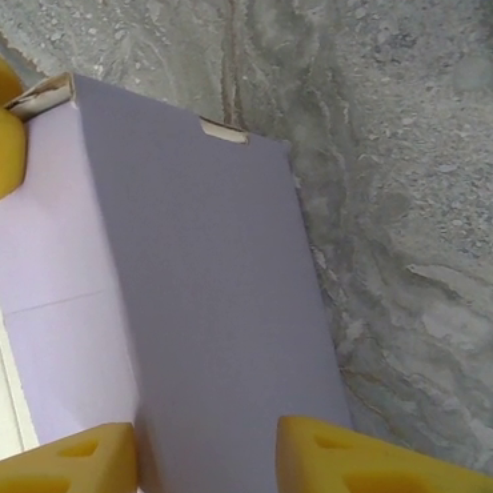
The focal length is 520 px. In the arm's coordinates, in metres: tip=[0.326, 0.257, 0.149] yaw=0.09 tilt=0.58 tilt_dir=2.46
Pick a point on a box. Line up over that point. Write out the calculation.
Box: pixel (148, 259)
Going straight down, the gripper lands at: (343, 316)
Error right in the image ≈ -0.014 m
Error up in the image ≈ 0.033 m
Image right, in the arm's axes = (cos(yaw), sin(yaw)) = (cos(0.09), sin(0.09)) = (0.996, 0.090)
Image up, in the arm's axes = (-sin(yaw), cos(yaw)) = (-0.090, 0.996)
Move = error right × image right + error up × image up = -0.014 × (0.996, 0.090) + 0.033 × (-0.090, 0.996) = (-0.017, 0.032) m
Target = tip + move = (0.326, 0.257) + (-0.017, 0.032) = (0.309, 0.289) m
Length of the move = √((-0.017)² + 0.032²) = 0.036 m
Lined up before moving (within 0.02 m)? 0.036 ≥ 0.02, so no
